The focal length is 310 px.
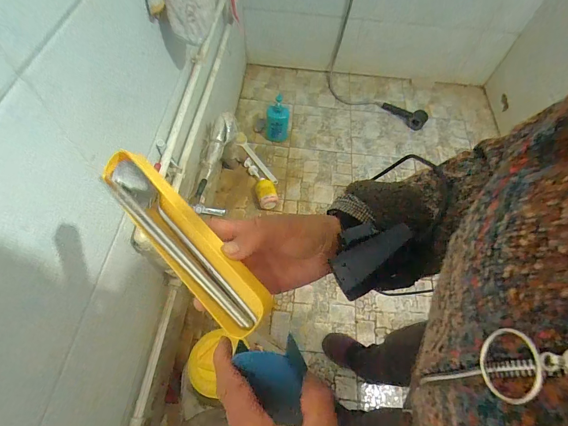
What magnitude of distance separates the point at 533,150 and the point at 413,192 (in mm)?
114

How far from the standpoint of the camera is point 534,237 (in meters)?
0.13

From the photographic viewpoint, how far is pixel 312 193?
1.47 meters

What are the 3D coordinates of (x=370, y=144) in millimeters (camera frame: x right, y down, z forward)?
(465, -366, 1679)

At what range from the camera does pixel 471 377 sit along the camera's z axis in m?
0.13

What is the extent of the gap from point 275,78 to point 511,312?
86.42 inches

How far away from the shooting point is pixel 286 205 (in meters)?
1.43

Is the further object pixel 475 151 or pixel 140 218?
pixel 475 151

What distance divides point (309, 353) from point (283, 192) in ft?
2.27

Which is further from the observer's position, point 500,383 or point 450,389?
point 450,389

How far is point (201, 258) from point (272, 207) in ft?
3.65

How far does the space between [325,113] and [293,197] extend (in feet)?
2.32

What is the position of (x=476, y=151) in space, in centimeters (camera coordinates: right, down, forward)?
(19.0, -6.1, 30.8)

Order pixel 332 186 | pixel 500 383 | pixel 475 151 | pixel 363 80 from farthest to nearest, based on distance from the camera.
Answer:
pixel 363 80 → pixel 332 186 → pixel 475 151 → pixel 500 383

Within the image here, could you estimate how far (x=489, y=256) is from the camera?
143 millimetres

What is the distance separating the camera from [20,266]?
0.62 metres

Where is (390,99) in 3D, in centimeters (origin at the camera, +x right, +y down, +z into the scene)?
(67.5, -71.7, 197.3)

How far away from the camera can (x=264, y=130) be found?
5.537 feet

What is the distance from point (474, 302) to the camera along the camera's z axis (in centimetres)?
14.6

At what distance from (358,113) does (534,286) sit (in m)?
1.88

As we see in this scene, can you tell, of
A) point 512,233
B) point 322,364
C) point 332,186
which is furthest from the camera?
point 332,186

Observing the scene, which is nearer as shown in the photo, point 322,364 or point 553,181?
point 553,181

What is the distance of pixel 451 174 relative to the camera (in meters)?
0.30
